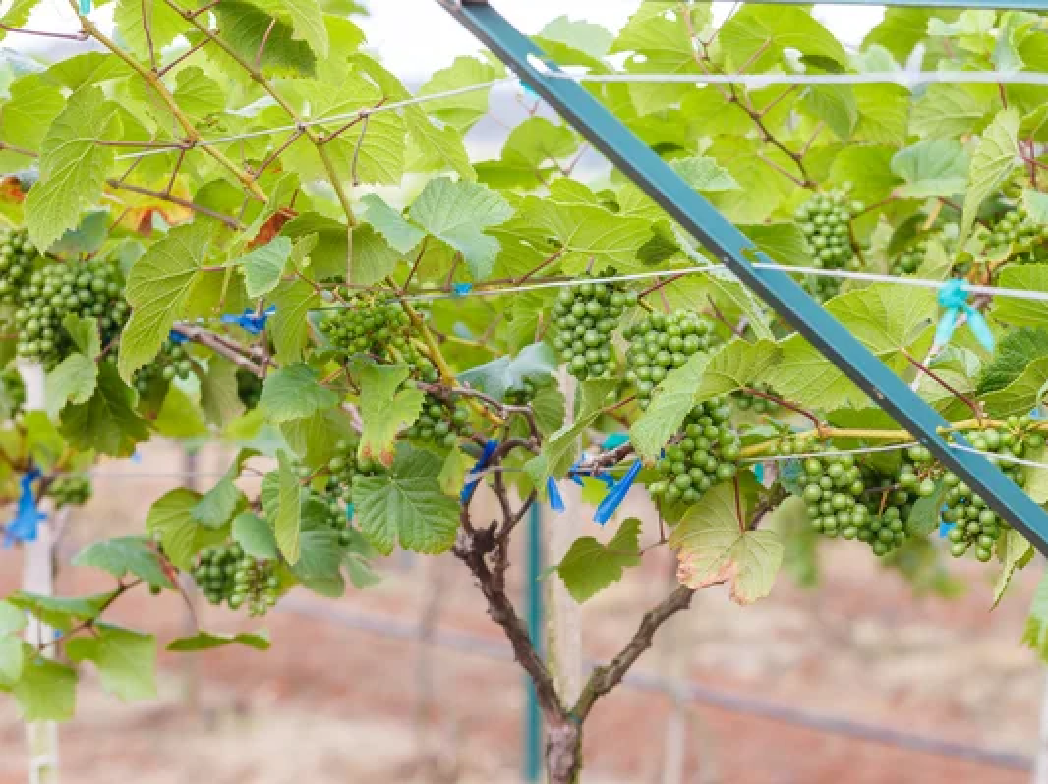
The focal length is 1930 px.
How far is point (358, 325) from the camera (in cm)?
184.3
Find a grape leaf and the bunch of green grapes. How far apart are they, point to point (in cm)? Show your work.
Grape leaf: pixel (71, 166), depth ≈ 187.1 cm
Bunch of green grapes: pixel (862, 494), depth ≈ 183.8 cm
Difference in the image plane ≈ 82.7 cm
Depth difference = 187.1 - 183.8 = 3.3 cm
Distance = √(difference in the image plane² + depth difference²) = √(82.7² + 3.3²) = 82.8 cm
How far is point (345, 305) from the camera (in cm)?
184.3
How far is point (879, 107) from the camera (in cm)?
229.3
